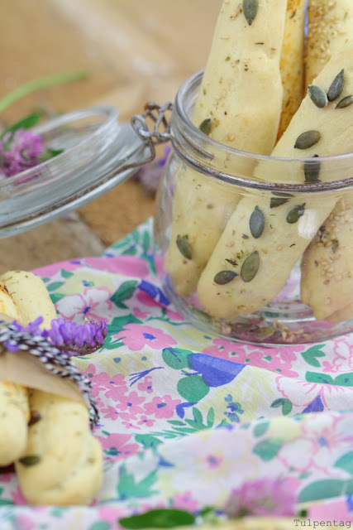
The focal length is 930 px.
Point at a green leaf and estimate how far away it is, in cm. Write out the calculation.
Position in the image: (159, 519)
Endpoints: (119, 522), (194, 517)
Size in the image = √((194 − 119)² + (522 − 517)²) = 75 px
Real size ≈ 2.7 cm
Distance = focal length × real size / size in the image = 930 × 2.7 / 75 = 33.5 cm
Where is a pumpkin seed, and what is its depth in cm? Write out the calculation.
Position in the image: (336, 86)
Endpoints: (330, 100), (343, 69)
Size in the image = √((343 − 330)² + (100 − 69)²) = 34 px
Real size ≈ 1.4 cm
Distance = focal length × real size / size in the image = 930 × 1.4 / 34 = 38.3 cm
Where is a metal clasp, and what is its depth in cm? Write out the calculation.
Position in the image: (156, 131)
Endpoints: (142, 165), (159, 105)
Size in the image = √((159 − 142)² + (165 − 105)²) = 62 px
Real size ≈ 3.1 cm
Distance = focal length × real size / size in the image = 930 × 3.1 / 62 = 46.5 cm
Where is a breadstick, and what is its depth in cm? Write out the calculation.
Position in the image: (57, 425)
Endpoints: (27, 272), (69, 503)
Size in the image = √((69 − 27)² + (503 − 272)²) = 235 px
Real size ≈ 8.4 cm
Distance = focal length × real size / size in the image = 930 × 8.4 / 235 = 33.2 cm
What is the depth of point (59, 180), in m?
0.472
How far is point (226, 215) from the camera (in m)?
0.420
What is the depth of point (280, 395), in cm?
39.8
